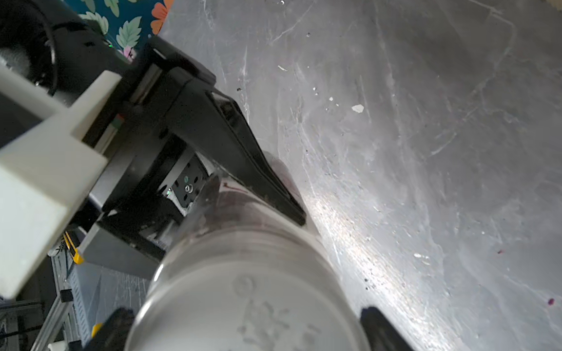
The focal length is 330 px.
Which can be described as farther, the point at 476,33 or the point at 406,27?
the point at 406,27

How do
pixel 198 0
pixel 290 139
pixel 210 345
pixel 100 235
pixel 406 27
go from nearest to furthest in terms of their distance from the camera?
pixel 210 345
pixel 100 235
pixel 406 27
pixel 290 139
pixel 198 0

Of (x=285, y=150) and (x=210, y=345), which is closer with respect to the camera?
(x=210, y=345)

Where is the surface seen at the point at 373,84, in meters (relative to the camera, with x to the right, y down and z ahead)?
(0.097, -0.093, 0.362)

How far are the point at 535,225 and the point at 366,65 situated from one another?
0.196 metres

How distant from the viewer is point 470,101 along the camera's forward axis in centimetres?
30.8

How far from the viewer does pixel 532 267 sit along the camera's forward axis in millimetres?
279

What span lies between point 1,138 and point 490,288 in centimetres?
33.2

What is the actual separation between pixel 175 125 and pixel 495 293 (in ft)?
0.913

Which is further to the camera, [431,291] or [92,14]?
[92,14]

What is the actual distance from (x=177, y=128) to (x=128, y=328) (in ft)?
0.270

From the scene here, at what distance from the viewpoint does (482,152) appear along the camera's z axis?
0.301 meters

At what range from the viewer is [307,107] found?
408mm

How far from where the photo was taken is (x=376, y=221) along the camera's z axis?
34.9cm

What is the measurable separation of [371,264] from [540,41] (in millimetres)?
226

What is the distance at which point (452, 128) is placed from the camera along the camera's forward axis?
31.5 cm

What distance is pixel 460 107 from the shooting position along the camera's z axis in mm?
312

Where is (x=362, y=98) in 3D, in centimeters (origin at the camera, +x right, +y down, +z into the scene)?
(8.7, -8.0, 36.7)

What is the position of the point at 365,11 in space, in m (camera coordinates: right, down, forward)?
(0.095, -0.175, 0.373)

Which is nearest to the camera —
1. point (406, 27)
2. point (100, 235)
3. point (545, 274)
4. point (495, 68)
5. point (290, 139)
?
point (100, 235)

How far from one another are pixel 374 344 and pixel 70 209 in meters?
0.082

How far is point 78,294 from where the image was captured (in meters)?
0.733

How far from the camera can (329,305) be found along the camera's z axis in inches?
3.13
